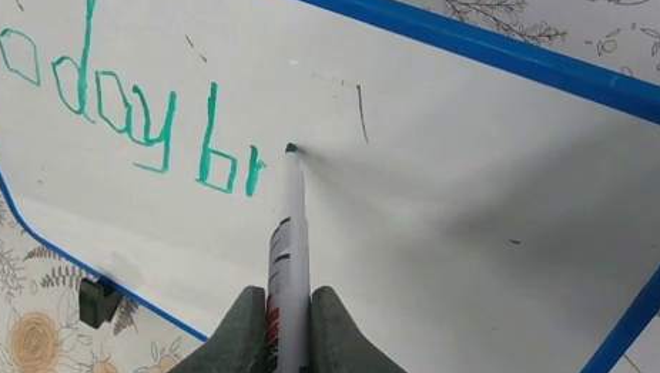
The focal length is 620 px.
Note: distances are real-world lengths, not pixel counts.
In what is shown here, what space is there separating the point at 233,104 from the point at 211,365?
0.117 metres

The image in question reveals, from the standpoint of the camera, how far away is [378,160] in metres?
0.180

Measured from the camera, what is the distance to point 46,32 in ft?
0.736

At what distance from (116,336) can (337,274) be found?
197 mm

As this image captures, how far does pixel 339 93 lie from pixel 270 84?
2.4 centimetres

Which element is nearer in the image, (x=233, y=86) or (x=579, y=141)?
(x=579, y=141)

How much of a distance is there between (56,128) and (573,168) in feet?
0.696

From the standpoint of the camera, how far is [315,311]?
0.126m

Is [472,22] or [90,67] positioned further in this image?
[472,22]

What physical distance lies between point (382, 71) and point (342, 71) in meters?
0.012

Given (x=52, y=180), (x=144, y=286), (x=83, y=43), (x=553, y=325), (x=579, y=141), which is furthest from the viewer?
(x=144, y=286)

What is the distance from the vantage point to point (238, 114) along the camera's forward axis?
198 millimetres

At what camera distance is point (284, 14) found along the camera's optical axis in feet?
0.542

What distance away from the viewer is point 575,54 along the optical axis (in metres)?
0.314

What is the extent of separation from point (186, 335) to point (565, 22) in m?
0.262

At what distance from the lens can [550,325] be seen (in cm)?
18.4

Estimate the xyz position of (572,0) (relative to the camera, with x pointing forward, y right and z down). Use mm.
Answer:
(320, 120, -92)

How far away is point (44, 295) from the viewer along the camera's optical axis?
377 millimetres

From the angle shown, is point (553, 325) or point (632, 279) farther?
point (553, 325)

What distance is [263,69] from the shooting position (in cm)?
18.1

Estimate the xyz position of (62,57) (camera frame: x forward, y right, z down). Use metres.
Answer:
(0.230, -0.102, -0.049)

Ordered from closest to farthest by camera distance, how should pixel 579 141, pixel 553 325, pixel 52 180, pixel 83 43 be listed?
pixel 579 141 → pixel 553 325 → pixel 83 43 → pixel 52 180

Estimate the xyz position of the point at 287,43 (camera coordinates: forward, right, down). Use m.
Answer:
(0.170, -0.012, -0.039)
